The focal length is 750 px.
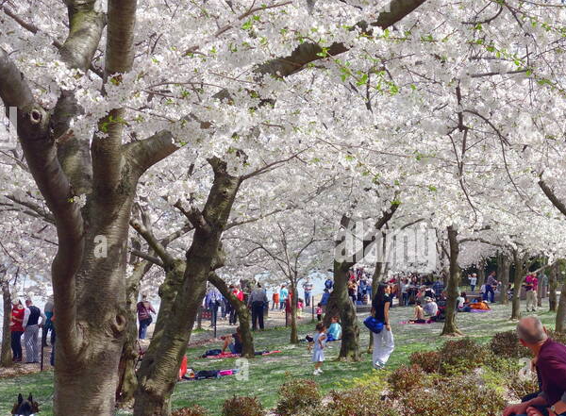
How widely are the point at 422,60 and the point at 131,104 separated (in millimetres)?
3281

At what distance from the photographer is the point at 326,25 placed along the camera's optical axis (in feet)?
19.5

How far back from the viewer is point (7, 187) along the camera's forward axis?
954cm

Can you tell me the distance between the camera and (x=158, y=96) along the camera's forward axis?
6.05m

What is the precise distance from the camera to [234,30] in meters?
5.95

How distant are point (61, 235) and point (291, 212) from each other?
47.4 feet

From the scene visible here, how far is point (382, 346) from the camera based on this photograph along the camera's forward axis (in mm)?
15785

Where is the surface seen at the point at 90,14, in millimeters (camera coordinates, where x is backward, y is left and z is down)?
(-6090, 1412, -1424)

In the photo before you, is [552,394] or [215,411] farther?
[215,411]

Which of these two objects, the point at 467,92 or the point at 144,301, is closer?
the point at 467,92

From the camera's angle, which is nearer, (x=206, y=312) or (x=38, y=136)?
(x=38, y=136)

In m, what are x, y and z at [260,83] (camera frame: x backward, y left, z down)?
(-6.12, 0.15, -0.96)

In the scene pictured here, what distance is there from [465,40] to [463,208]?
10515 millimetres

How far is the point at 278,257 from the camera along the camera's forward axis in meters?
24.8

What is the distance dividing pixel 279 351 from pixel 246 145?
16.2 metres

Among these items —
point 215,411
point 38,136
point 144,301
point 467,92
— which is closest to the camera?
point 38,136

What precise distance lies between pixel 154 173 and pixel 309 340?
585 inches

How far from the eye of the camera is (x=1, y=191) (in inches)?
383

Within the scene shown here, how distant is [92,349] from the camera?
5231 mm

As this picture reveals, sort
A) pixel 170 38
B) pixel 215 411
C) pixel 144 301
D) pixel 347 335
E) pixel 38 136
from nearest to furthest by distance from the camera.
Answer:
pixel 38 136 → pixel 170 38 → pixel 215 411 → pixel 347 335 → pixel 144 301

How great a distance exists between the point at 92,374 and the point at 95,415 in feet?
0.99

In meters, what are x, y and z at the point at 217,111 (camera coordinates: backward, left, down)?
(-5.07, 0.41, -0.61)

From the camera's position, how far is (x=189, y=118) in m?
5.49
